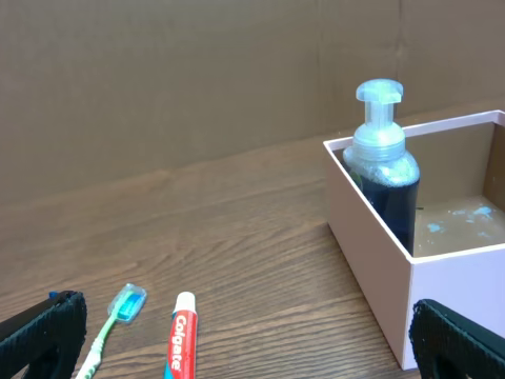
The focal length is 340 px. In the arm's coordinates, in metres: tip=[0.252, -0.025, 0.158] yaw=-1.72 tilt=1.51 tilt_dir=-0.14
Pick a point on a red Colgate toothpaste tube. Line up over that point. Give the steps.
Red Colgate toothpaste tube: at (181, 324)
Going straight down, the gripper lands: below the picture
Error right in the picture ~ -0.078 m
Error up in the picture ~ 0.125 m
Picture right, in the arm's axes = (cos(yaw), sin(yaw)) = (cos(-1.72), sin(-1.72)) = (-0.149, -0.989)
Picture up, in the arm's axes = (-sin(yaw), cos(yaw)) = (0.989, -0.149)
Move = error right * picture right + error up * picture up = -0.078 * (-0.149, -0.989) + 0.125 * (0.989, -0.149) = (0.135, 0.059) m
New position = tip + move = (0.252, -0.025) + (0.135, 0.059) = (0.387, 0.034) m
Length of the move = sqrt(0.135**2 + 0.059**2) = 0.147 m
Lined up before the move (within 0.02 m)? 0.147 >= 0.02, so no
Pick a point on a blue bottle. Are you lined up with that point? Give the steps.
Blue bottle: at (380, 163)
Going straight down, the gripper lands: below the picture
Error right in the picture ~ 0.100 m
Error up in the picture ~ 0.185 m
Picture right, in the arm's axes = (cos(yaw), sin(yaw)) = (cos(-1.72), sin(-1.72)) = (-0.149, -0.989)
Picture up, in the arm's axes = (-sin(yaw), cos(yaw)) = (0.989, -0.149)
Move = error right * picture right + error up * picture up = 0.100 * (-0.149, -0.989) + 0.185 * (0.989, -0.149) = (0.168, -0.126) m
New position = tip + move = (0.252, -0.025) + (0.168, -0.126) = (0.420, -0.151) m
Length of the move = sqrt(0.168**2 + (-0.126)**2) = 0.210 m
Lined up (within 0.02 m)? 0.210 >= 0.02, so no
